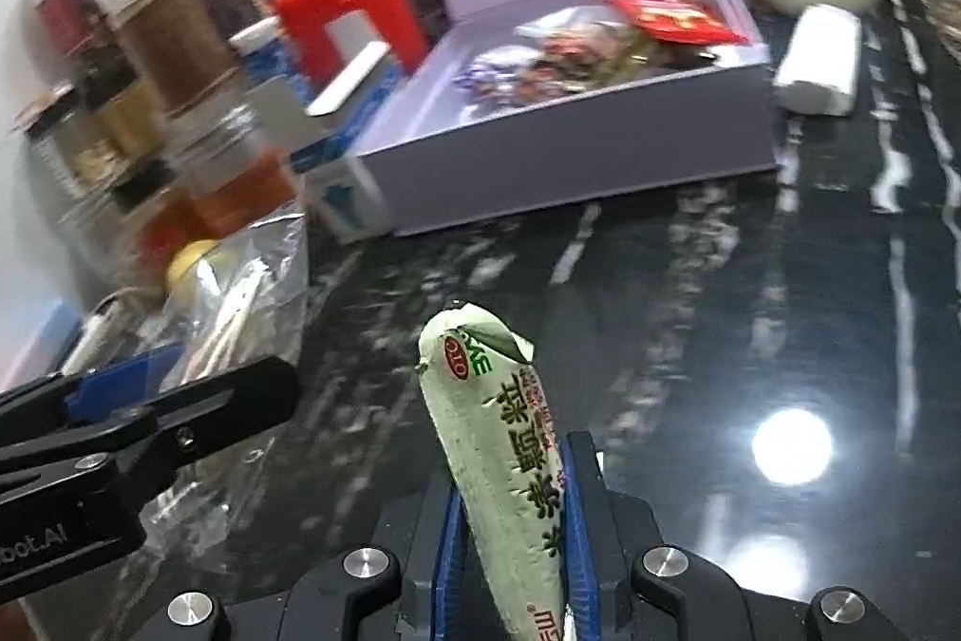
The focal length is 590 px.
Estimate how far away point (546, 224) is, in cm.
30.1
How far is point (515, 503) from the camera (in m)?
0.095
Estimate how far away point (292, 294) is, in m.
0.165
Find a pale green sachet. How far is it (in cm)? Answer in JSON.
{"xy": [504, 482], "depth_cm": 9.5}
